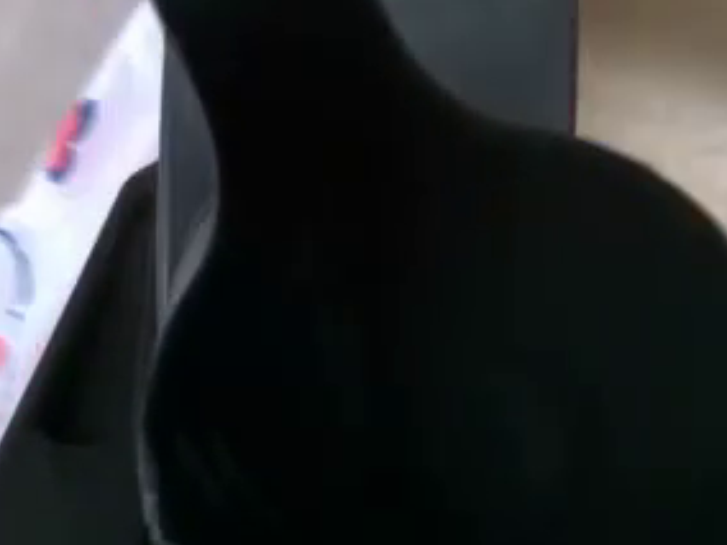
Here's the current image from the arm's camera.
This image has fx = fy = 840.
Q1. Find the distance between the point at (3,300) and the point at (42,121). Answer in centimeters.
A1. 13 centimetres.

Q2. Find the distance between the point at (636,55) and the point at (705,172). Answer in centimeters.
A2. 5 centimetres.

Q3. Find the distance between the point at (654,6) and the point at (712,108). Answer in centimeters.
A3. 4 centimetres.

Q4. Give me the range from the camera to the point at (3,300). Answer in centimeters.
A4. 27 centimetres.

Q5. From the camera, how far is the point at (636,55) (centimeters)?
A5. 30 centimetres.

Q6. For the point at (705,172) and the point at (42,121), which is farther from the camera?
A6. The point at (42,121).

